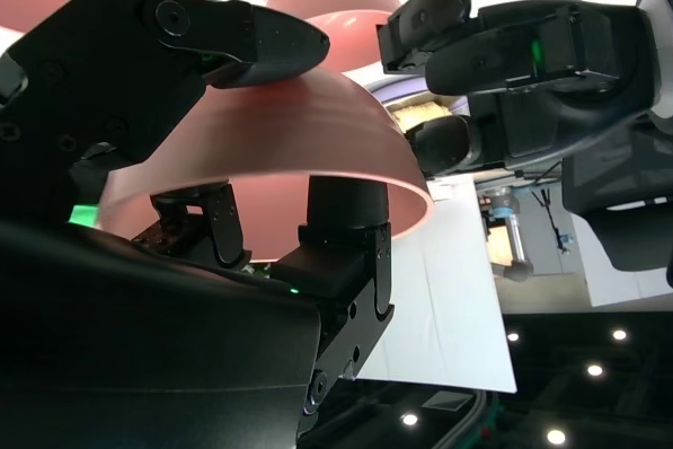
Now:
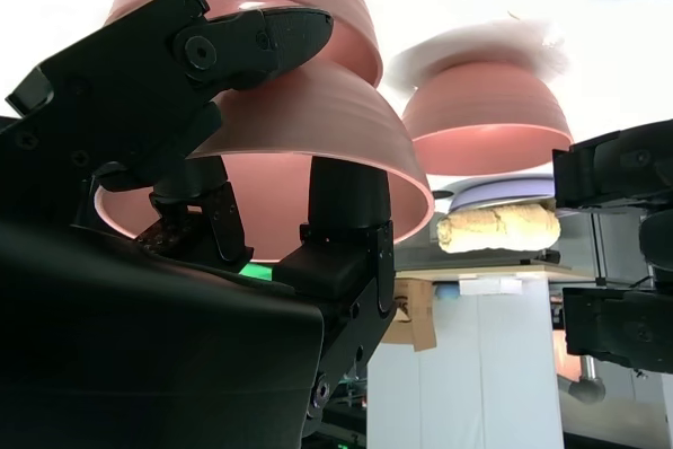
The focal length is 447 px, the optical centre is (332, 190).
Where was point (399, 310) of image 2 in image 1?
hidden
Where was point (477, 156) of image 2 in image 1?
[346, 53]
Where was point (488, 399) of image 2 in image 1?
[435, 296]
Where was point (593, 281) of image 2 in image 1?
[512, 174]
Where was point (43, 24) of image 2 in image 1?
out of view
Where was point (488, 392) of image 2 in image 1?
[434, 290]
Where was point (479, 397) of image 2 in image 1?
[427, 296]
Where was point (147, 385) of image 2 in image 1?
on the gripper
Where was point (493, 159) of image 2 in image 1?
[360, 54]
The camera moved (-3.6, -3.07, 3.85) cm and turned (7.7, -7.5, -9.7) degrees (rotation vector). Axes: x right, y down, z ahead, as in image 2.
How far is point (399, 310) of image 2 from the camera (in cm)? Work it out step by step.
Same point in image 1: hidden, so can't triangulate
Estimated depth: about 191.3 cm
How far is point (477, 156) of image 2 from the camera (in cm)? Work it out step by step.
Same point in image 1: (346, 53)
Lens distortion: small
With the camera's turn undone = (346, 53) rotated by (-7.7, 7.5, 9.7) degrees = (421, 124)
Parallax in x = 421 - 477 = -56 px
Pixels from centre = 421 - 332 = 89 px
Depth = (focal length * move right - pixels from centre * move ahead) / parallax = (447 * (-3.6) - 89 * 3.85) / (-56) = (-1609.2 - 342.65) / (-56) = -1951.85 / (-56) = 34.9 cm
